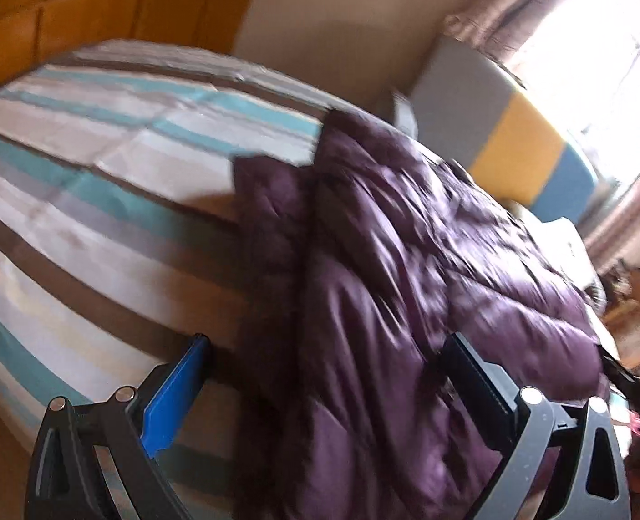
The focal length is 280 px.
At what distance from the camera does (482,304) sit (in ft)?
0.39

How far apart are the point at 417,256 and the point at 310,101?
1.158ft

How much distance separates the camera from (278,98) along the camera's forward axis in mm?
347

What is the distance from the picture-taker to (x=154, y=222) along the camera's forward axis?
0.512 ft

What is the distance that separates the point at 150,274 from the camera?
0.443 ft

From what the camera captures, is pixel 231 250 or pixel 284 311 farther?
pixel 231 250

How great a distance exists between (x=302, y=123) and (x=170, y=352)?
301mm

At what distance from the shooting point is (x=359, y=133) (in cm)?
17.5

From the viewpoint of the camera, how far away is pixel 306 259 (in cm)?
11.9

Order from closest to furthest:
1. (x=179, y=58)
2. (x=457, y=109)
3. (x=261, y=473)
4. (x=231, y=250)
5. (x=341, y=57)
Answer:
(x=261, y=473) → (x=231, y=250) → (x=179, y=58) → (x=457, y=109) → (x=341, y=57)

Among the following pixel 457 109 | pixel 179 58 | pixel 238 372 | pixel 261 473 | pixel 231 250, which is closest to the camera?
pixel 261 473

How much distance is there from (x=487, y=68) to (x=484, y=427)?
3.985 feet

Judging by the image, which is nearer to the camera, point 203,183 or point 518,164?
point 203,183

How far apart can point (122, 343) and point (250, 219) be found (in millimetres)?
90

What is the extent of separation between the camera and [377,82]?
1136 millimetres

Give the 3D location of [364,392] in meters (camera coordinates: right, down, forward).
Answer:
(0.015, 0.046, 0.089)

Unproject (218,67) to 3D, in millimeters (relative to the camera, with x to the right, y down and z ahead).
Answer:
(-177, -331, 374)

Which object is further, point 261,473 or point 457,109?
point 457,109

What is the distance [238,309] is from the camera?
0.15m

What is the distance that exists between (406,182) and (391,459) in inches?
5.60

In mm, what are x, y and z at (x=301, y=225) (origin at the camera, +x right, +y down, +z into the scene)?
(-9, -16, 132)

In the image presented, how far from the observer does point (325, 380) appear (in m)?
0.09

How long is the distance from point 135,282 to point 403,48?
140.4 cm
